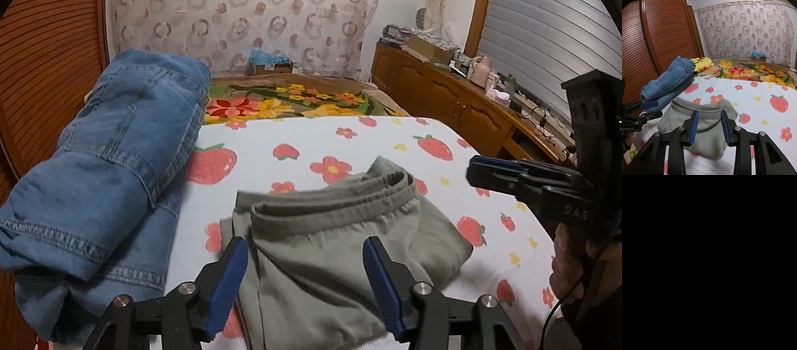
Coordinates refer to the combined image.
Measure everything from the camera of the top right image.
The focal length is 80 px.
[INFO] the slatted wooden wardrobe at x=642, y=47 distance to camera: 24.2 inches
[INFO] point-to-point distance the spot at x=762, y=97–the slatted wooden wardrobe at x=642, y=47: 39.6 inches
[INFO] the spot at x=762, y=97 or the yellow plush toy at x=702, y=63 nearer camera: the spot at x=762, y=97
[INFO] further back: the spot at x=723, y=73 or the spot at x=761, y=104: the spot at x=723, y=73
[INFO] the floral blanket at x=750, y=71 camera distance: 40.3 inches
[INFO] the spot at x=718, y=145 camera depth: 5.7 inches
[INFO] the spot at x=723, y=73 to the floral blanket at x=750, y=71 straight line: 14.5 inches
